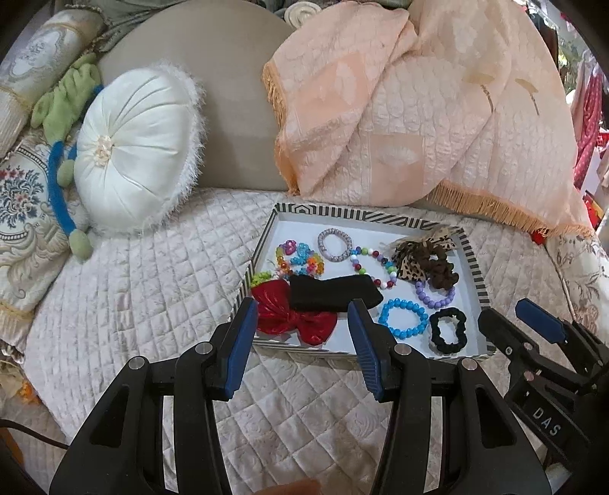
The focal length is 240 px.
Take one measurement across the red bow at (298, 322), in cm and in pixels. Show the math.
Physical size ≈ 10.6 cm
Edge pixels: (251, 292), (326, 340)
Size in pixels = √((326 - 251)² + (340 - 292)²) = 89 px
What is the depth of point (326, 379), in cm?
22.9
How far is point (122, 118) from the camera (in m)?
0.30
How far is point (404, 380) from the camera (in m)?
0.06
